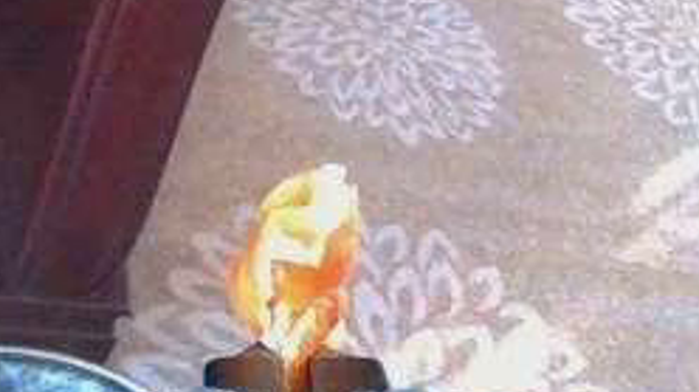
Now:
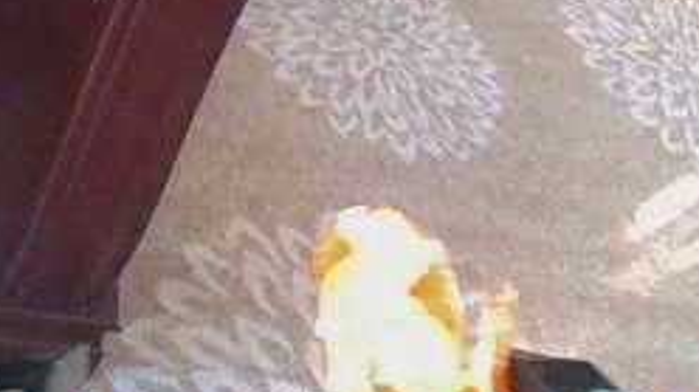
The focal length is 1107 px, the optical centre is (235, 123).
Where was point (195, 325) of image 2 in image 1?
[207, 311]
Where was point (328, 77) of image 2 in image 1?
[329, 67]
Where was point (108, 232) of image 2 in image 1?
[113, 217]
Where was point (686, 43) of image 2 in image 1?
[686, 19]
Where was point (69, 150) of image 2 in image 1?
[69, 136]
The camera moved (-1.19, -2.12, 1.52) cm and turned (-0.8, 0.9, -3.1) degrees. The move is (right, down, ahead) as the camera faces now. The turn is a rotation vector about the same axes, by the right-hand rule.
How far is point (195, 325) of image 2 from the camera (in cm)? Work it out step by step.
Match in image 1: (207, 311)
Lens distortion: small
Without the rotation = (207, 311) rotated by (0.8, -0.9, 3.1) degrees = (180, 293)
Shift in y = 293 - 325 = -32 px
Pixels from centre = 293 - 123 = 170 px
Depth = (focal length * move down - pixels from centre * move ahead) / shift = (1107 * (-2.12) - 170 * 1.52) / (-32) = (-2346.84 - 258.4) / (-32) = -2605.24 / (-32) = 81.4 cm
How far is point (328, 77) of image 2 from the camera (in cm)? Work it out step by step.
Match in image 1: (329, 67)
Lens distortion: small
Without the rotation = (329, 67) rotated by (0.8, -0.9, 3.1) degrees = (315, 56)
Shift in y = 56 - 77 = -21 px
Pixels from centre = 56 - 123 = -67 px
Depth = (focal length * move down - pixels from centre * move ahead) / shift = (1107 * (-2.12) - (-67) * 1.52) / (-21) = (-2346.84 - (-101.84)) / (-21) = -2245 / (-21) = 106.9 cm
